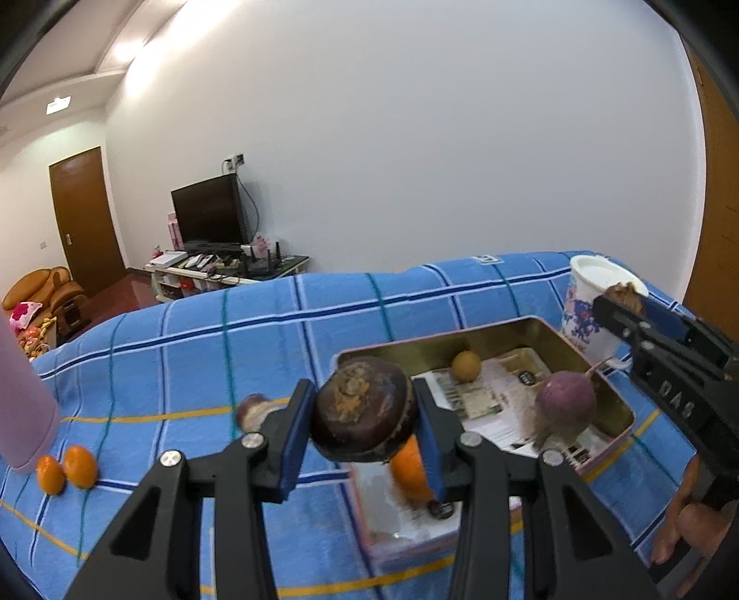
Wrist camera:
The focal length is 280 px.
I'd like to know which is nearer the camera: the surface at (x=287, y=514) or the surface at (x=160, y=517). surface at (x=160, y=517)
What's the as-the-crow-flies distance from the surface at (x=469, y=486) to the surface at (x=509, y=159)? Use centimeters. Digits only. 117.9
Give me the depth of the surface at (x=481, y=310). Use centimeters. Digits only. 28.2
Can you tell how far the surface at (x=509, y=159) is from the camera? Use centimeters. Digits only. 87.0
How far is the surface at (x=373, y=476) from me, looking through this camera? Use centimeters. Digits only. 16.9
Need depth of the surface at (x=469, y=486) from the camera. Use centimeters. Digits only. 6.1
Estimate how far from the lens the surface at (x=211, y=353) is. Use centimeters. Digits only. 24.3
